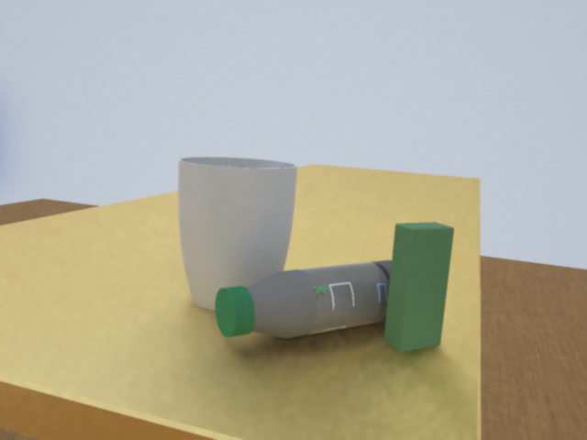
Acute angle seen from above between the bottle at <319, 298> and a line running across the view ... 31°
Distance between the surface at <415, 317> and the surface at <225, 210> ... 14.2 centimetres
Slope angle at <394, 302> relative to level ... 90°
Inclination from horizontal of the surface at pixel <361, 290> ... 62°
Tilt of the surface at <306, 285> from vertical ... 49°
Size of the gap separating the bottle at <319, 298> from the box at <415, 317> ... 1.2 centimetres
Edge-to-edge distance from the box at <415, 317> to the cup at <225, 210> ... 8.3 centimetres
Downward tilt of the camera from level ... 11°
